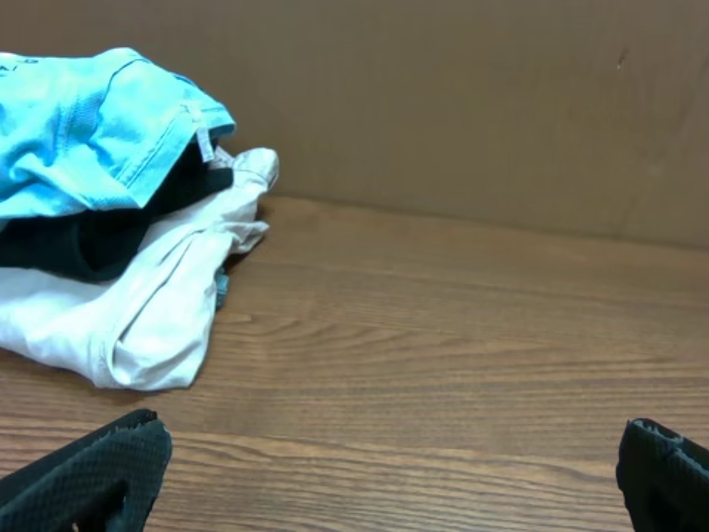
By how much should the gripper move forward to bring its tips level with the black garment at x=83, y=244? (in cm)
Estimated 21.4 centimetres.
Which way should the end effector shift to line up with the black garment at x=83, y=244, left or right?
Pretty sure it's left.
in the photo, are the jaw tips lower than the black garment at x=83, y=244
Yes.
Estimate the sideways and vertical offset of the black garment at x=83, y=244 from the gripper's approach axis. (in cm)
Shift 20.3 centimetres left and 5.1 centimetres down.
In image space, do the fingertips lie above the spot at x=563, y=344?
No.
